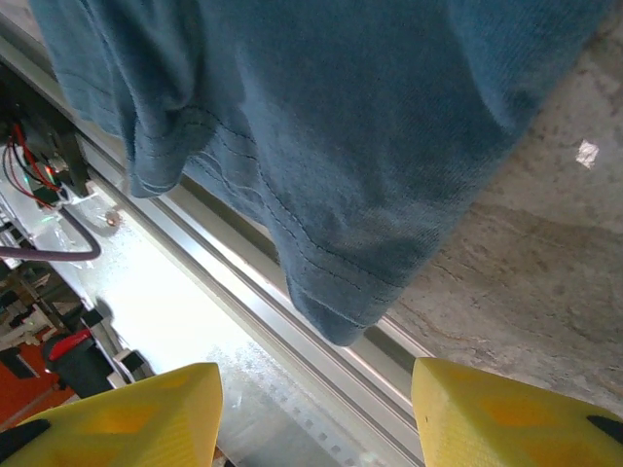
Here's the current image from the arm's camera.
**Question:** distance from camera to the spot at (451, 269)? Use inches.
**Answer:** About 3.9 inches

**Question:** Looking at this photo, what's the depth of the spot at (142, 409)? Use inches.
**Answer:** About 2.8 inches

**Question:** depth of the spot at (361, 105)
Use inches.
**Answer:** About 3.2 inches

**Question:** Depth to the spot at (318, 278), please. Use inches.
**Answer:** About 4.1 inches

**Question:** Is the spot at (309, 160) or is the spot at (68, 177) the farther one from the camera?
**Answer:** The spot at (68, 177)

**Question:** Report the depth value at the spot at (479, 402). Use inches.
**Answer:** About 2.7 inches

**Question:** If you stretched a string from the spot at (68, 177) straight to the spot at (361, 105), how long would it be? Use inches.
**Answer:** About 10.5 inches

